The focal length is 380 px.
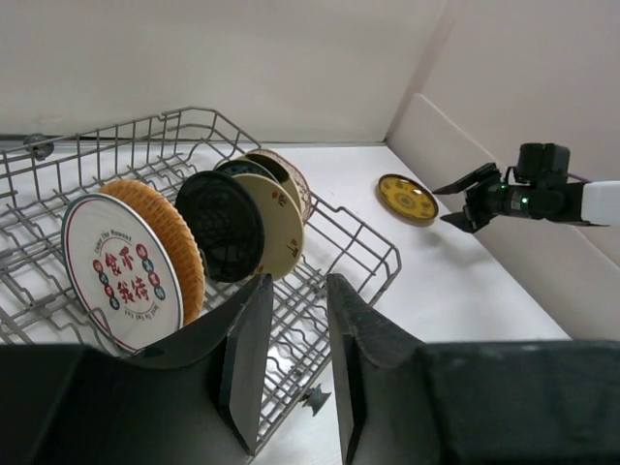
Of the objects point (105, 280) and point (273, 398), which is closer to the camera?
point (105, 280)

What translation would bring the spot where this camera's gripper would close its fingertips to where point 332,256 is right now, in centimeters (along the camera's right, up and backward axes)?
(4.1, -1.4, -49.6)

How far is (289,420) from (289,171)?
0.31 meters

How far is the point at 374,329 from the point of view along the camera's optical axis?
8.7 cm

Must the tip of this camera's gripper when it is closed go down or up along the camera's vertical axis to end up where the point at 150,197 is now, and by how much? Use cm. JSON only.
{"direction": "up", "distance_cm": 5.5}

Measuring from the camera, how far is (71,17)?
0.51 metres

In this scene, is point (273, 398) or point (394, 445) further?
point (273, 398)

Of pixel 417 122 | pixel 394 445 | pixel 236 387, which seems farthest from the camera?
pixel 417 122

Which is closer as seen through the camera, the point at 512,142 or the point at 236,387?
the point at 236,387

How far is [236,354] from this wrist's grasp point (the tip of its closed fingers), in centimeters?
7.1

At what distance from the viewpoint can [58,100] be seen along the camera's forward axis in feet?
1.87

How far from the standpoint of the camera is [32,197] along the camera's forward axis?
0.51 meters

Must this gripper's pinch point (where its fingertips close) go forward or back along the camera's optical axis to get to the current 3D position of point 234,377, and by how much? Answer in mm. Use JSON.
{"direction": "back", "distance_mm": 71}

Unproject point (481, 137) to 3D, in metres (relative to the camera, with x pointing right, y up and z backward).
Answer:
(0.382, 0.228, -0.849)

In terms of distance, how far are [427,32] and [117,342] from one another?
88.2cm

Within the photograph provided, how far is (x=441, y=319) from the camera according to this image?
0.64 metres

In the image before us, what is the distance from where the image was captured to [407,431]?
0.130 ft

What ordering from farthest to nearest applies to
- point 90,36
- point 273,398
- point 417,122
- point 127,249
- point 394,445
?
point 417,122 → point 90,36 → point 273,398 → point 127,249 → point 394,445

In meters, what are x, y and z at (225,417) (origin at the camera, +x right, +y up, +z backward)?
(-0.017, -0.034, -0.072)

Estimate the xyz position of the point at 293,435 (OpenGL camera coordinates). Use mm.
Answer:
(-22, -221, -422)

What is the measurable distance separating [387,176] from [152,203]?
62.0cm

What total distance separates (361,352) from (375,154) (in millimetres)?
933

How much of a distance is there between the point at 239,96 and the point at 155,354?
0.73 meters

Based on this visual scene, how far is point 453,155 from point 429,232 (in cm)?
23.1

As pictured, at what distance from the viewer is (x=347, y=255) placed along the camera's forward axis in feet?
2.17

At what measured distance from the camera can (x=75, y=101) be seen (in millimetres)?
583

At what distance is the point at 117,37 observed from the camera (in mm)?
549
